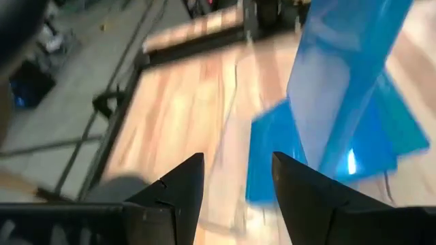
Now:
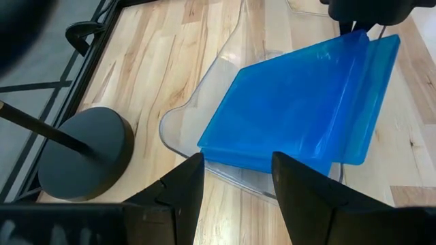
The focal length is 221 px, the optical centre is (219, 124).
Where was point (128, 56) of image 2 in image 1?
[150, 117]
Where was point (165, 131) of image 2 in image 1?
hidden
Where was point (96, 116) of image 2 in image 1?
[122, 183]
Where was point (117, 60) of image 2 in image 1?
[140, 123]
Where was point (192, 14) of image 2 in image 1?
[208, 73]
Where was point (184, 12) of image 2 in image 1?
[201, 71]
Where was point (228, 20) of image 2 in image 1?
[243, 77]
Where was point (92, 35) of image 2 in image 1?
[115, 101]
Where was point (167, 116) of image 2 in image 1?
hidden
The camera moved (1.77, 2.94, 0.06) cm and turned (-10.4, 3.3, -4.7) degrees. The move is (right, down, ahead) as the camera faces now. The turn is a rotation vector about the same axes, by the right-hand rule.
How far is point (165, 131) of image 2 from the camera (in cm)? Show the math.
Same point in image 1: hidden, so can't triangulate
Depth ≈ 35.1 cm
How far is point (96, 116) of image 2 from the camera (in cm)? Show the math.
Same point in image 1: (122, 183)
Lens distortion: small
Without the rotation = (122, 183) rotated by (10.4, -3.3, 4.7) degrees = (106, 134)
Shift in y = 134 - 116 = 18 px
Pixels from centre = 134 - 124 = 10 px
Depth = (focal length · move down - pixels from centre · move ahead) / shift = (221 · 2.94 - 10 · 0.06) / 18 = (649.74 - 0.6) / 18 = 649.14 / 18 = 36.1 cm
